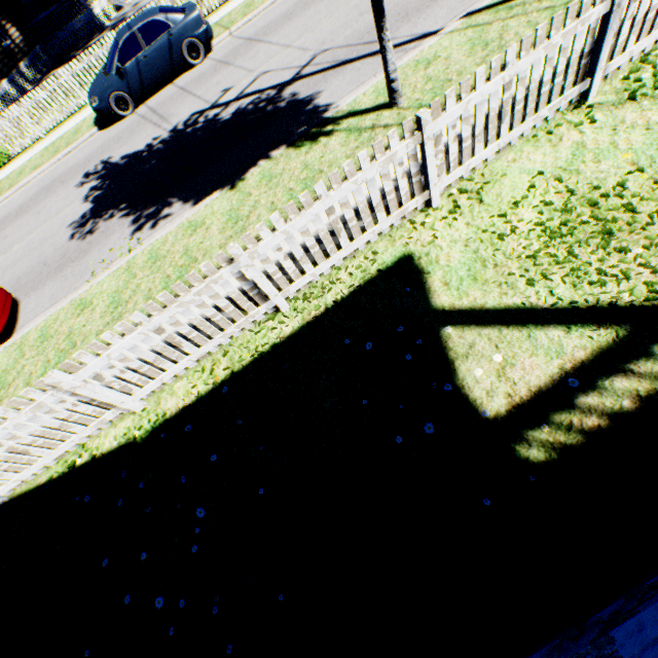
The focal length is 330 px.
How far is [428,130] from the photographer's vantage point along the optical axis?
363cm

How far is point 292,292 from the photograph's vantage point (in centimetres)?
448

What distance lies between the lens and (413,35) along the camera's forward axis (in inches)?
278

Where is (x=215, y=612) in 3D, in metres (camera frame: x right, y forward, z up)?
(-1.06, 3.08, -2.65)

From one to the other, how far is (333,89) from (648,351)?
7409 mm

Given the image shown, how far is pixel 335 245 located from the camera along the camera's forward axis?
4758mm

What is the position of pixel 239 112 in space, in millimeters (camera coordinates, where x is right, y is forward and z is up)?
(-2281, 8344, 5489)

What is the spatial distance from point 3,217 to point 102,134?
14.3ft

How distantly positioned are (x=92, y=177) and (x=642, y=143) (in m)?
12.6

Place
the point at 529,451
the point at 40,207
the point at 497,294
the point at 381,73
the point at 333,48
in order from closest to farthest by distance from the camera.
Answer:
1. the point at 529,451
2. the point at 497,294
3. the point at 381,73
4. the point at 333,48
5. the point at 40,207

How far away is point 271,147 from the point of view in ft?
22.8

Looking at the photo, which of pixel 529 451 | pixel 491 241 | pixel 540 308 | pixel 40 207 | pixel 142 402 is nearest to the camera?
pixel 529 451

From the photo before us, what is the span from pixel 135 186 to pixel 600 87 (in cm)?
958

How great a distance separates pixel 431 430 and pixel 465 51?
666cm

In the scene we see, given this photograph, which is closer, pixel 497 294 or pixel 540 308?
pixel 540 308

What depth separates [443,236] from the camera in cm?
427

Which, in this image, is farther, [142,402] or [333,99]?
[333,99]

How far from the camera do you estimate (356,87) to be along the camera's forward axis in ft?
22.6

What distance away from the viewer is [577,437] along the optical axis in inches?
110

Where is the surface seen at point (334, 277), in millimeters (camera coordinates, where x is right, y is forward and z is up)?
(79, 4605, 727)

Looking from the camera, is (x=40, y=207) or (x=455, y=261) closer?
(x=455, y=261)

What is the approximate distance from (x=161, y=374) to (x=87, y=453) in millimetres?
1651

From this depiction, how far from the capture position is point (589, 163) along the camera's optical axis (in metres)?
4.00
